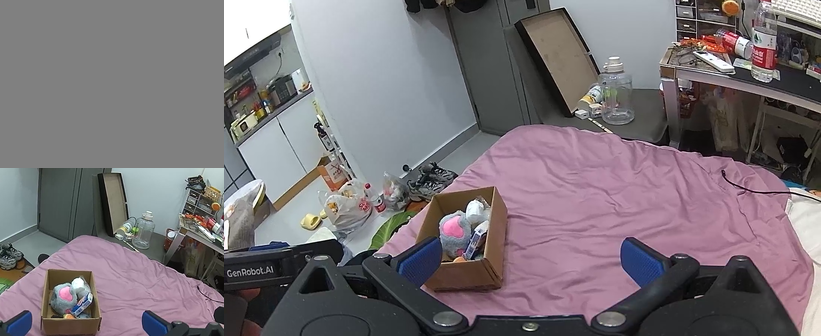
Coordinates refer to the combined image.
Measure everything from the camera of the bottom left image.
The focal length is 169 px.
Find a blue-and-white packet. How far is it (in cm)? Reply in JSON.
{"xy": [82, 304], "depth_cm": 48.0}
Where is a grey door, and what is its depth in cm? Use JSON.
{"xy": [71, 188], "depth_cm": 144.3}
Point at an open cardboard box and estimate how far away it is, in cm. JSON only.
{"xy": [70, 327], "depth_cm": 43.0}
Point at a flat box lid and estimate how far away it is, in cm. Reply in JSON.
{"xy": [113, 202], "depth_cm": 108.7}
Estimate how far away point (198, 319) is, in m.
0.560
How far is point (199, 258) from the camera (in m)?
0.980
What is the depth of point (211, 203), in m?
0.790
